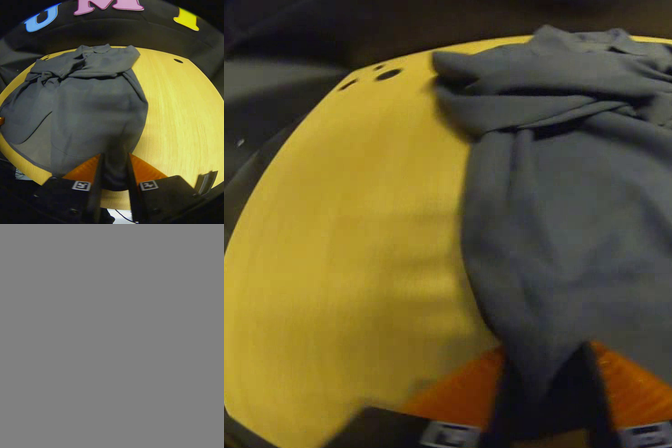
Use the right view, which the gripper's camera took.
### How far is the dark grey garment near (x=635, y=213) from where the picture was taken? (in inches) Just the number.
5.9

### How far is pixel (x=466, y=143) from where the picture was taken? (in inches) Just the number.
10.4

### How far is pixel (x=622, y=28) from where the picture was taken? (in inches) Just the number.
16.0

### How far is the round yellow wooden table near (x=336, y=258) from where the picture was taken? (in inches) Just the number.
8.8

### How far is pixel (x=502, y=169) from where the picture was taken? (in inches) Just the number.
8.0

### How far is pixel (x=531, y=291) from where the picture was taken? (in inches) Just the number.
5.7

